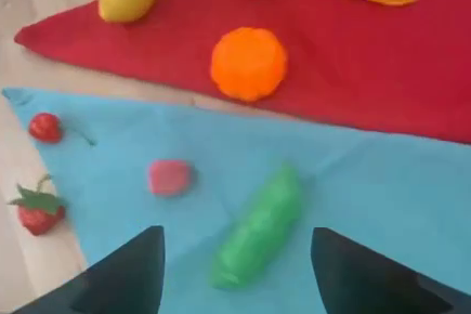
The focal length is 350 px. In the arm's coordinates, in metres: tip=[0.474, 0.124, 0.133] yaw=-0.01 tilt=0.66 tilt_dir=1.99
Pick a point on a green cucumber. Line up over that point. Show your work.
Green cucumber: pixel (261, 227)
Going straight down, the gripper lands at: (288, 257)
Offset right in the picture ≈ -0.014 m
Offset up in the picture ≈ 0.018 m
Picture right, in the arm's axes = (cos(yaw), sin(yaw)) = (cos(-0.01), sin(-0.01)) = (1.000, -0.010)
Picture up, in the arm's axes = (-sin(yaw), cos(yaw)) = (0.010, 1.000)
Move = offset right × picture right + offset up × picture up = -0.014 × (1.000, -0.010) + 0.018 × (0.010, 1.000) = (-0.014, 0.018) m
Goal = tip + move = (0.474, 0.124) + (-0.014, 0.018) = (0.460, 0.142) m
Length of the move = √((-0.014)² + 0.018²) = 0.023 m
Already lined up (within 0.02 m)? 0.023 ≥ 0.02, so no
